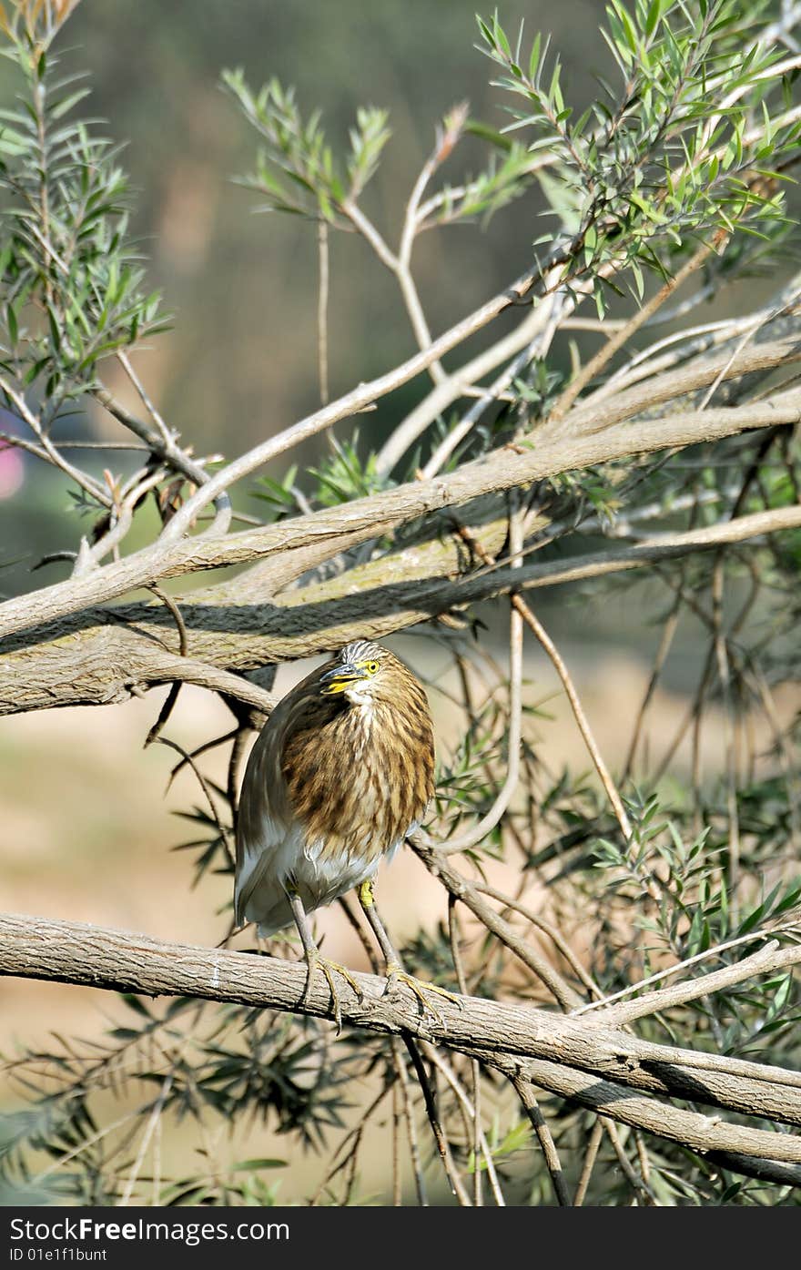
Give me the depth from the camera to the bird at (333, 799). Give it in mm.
Roughly 1360 mm.

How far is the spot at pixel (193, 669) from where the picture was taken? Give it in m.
1.326 m or so.

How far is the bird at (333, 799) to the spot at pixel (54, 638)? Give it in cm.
That's roughly 23.1 cm.

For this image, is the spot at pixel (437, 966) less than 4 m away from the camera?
Yep.

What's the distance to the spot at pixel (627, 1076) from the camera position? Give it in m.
Its depth is about 1.158 m.

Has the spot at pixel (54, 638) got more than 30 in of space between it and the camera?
Yep.

